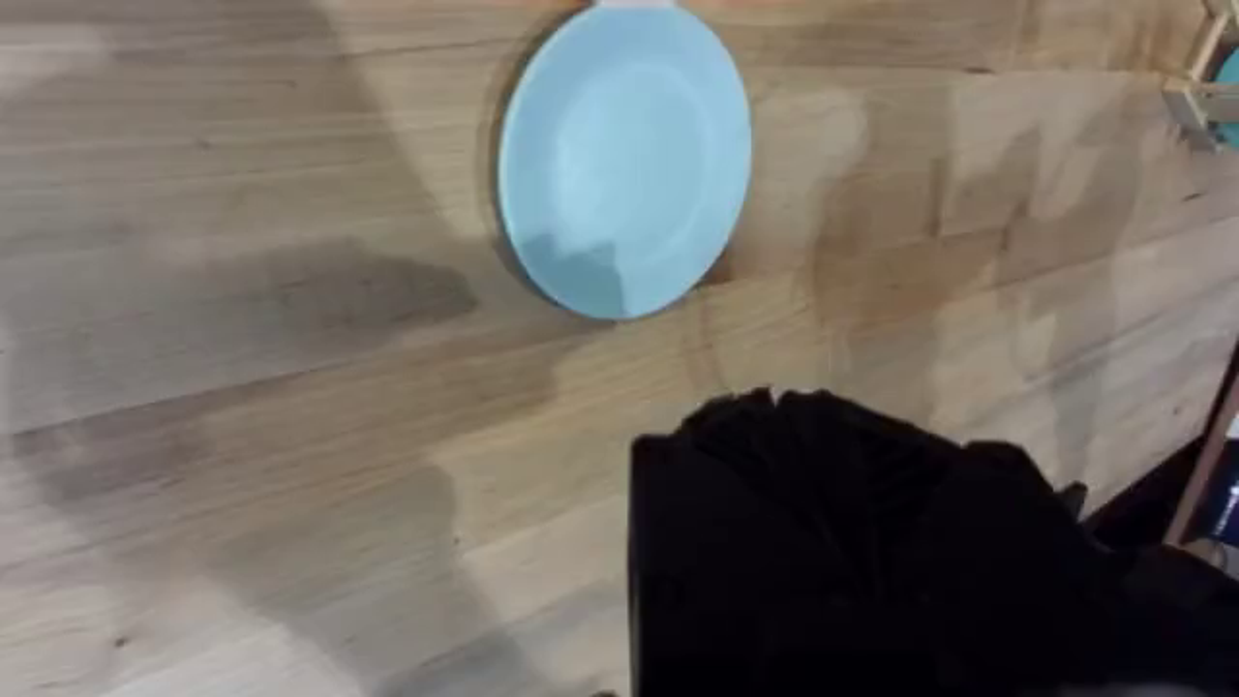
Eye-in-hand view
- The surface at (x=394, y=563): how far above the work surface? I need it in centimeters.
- Measured up from the work surface, the surface at (x=394, y=563) is at 0.0 cm.
